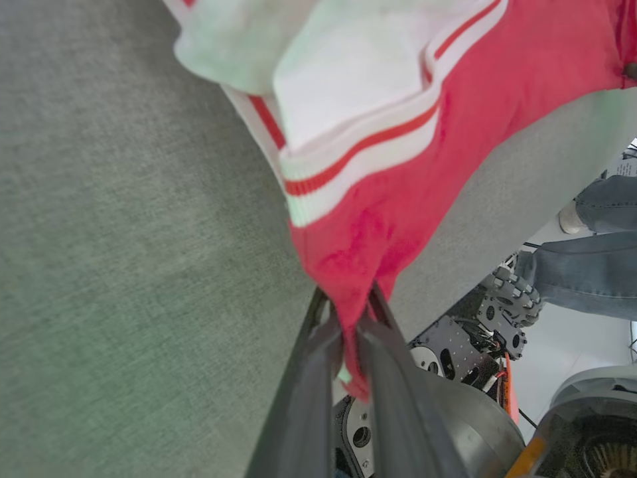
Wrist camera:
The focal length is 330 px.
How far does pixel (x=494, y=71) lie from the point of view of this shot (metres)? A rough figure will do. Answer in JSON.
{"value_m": 0.17}
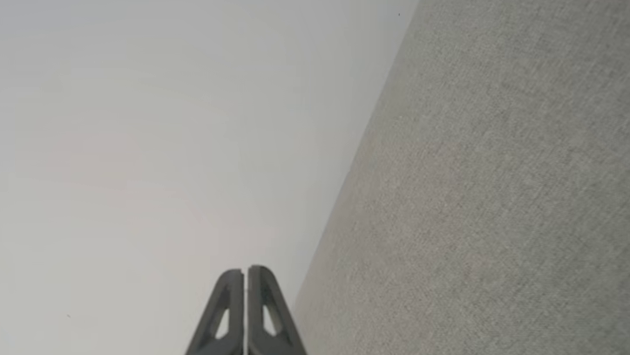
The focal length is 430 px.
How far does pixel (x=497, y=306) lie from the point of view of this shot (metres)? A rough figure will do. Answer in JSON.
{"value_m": 0.21}
